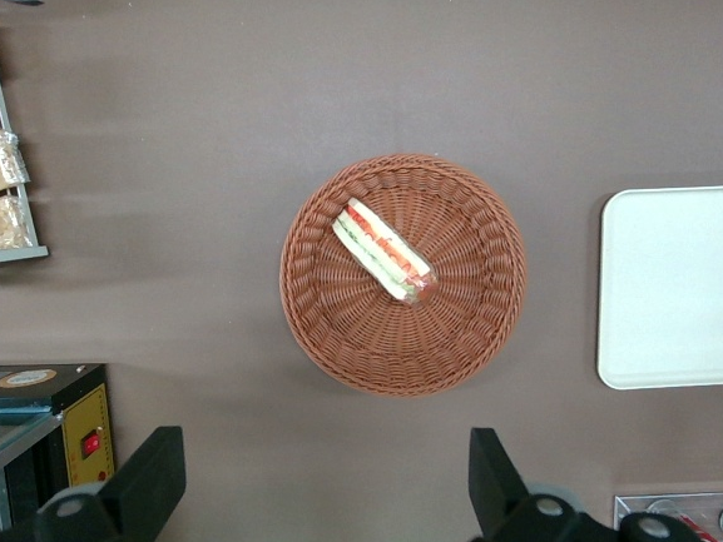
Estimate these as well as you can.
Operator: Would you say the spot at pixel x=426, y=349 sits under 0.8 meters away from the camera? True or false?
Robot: true
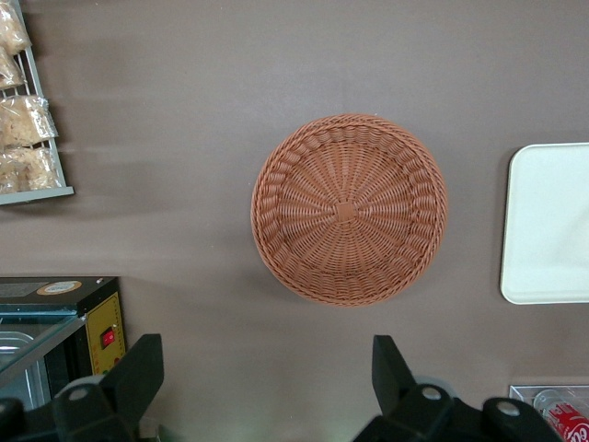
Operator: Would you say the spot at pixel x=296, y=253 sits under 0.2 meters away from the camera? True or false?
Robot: false
